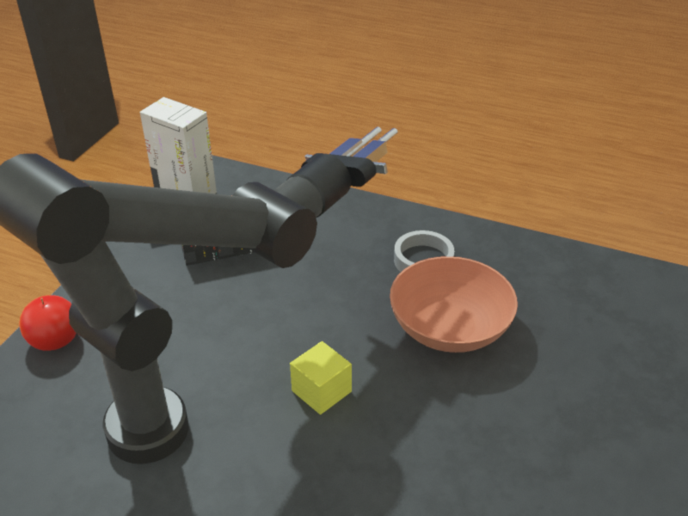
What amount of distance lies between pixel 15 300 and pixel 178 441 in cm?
141.6

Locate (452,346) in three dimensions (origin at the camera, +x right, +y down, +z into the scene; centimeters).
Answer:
(14.5, 11.8, 109.8)

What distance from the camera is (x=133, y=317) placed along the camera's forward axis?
2.871 ft

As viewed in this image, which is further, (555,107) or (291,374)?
(555,107)

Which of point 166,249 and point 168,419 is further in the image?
point 166,249

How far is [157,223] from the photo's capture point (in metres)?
0.841

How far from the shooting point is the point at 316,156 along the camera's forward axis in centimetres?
107.8

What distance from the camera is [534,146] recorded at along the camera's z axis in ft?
9.299

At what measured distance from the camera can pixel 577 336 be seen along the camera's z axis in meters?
1.179

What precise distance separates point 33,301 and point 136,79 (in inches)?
88.21

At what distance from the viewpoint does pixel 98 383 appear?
1114mm

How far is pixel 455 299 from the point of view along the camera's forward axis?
1.228 meters

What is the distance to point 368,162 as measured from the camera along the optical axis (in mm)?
1072

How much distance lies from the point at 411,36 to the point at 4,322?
208.8 cm

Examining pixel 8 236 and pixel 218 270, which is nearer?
pixel 218 270

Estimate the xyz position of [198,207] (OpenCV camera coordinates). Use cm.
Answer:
(-15.6, -5.4, 88.1)

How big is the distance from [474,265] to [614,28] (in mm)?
2710
